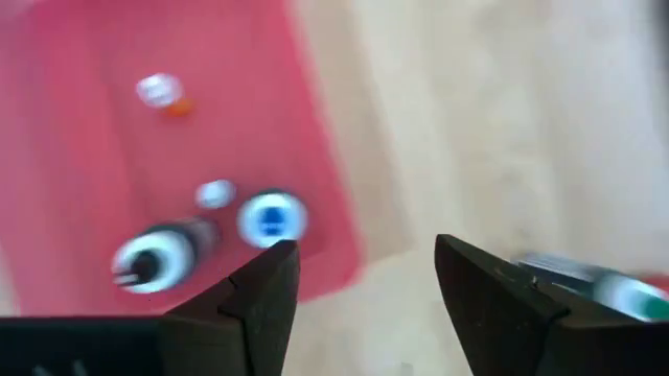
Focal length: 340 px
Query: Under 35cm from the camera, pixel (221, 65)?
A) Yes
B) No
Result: A
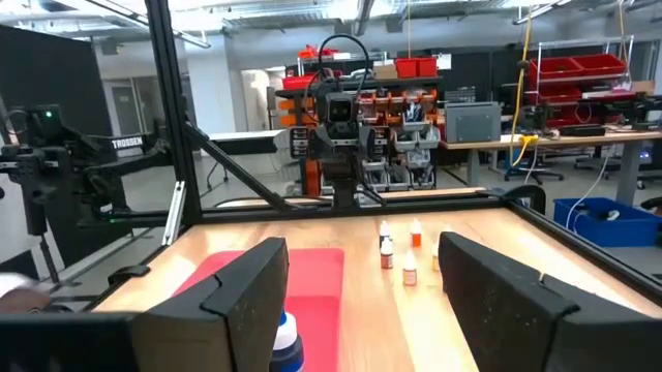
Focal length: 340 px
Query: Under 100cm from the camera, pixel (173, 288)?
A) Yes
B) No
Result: A
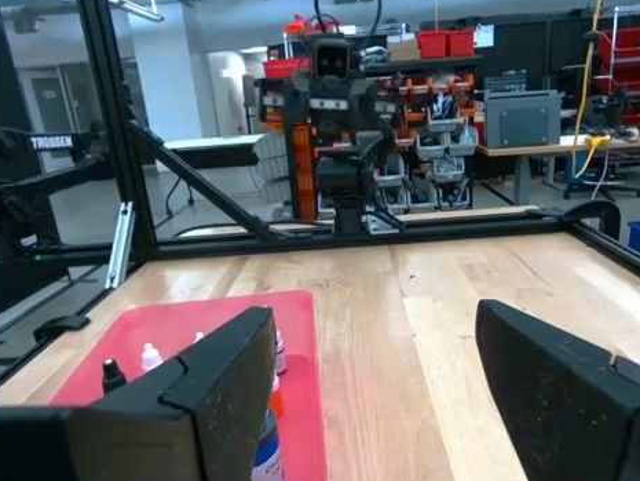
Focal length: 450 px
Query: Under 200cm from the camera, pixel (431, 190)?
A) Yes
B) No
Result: B
